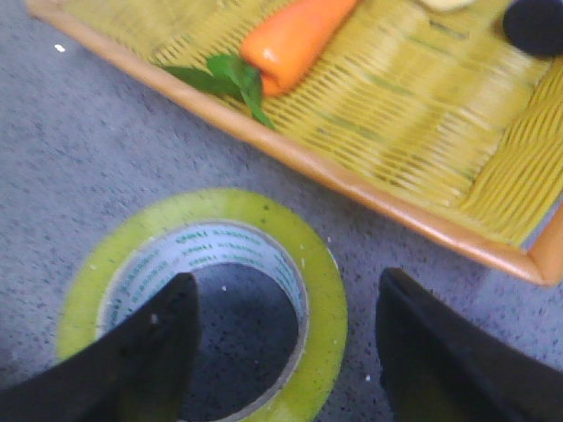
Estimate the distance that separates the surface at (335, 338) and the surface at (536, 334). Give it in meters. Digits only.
0.111
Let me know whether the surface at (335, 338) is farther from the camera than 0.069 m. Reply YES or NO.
YES
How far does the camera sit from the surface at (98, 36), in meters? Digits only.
0.217
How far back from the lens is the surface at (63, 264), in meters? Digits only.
0.233
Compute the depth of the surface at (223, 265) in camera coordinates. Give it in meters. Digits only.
0.233
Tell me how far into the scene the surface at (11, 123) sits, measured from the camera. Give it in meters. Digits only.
0.274
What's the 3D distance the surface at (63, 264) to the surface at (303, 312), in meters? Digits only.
0.134
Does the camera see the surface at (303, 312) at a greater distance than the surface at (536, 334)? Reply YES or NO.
NO
